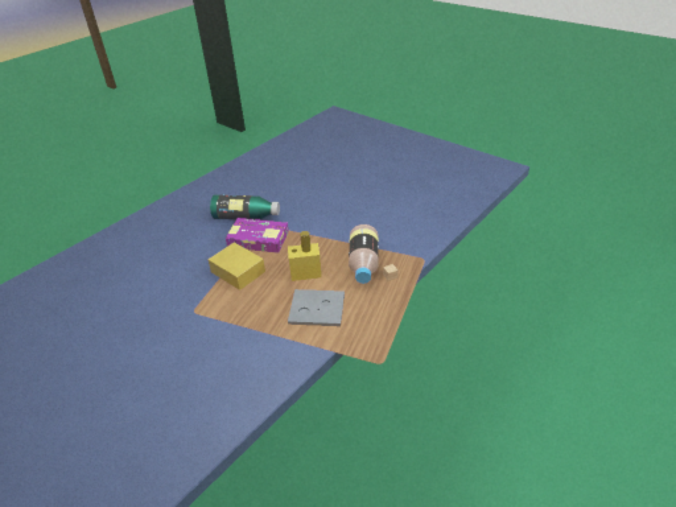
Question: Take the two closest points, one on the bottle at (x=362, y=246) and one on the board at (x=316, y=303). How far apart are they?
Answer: Approximately 3 cm

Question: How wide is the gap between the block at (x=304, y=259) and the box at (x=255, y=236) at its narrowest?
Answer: Approximately 6 cm

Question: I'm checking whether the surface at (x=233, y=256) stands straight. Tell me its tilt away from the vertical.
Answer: Approximately 90°

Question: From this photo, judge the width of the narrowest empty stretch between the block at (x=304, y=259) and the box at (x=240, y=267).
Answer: Approximately 5 cm

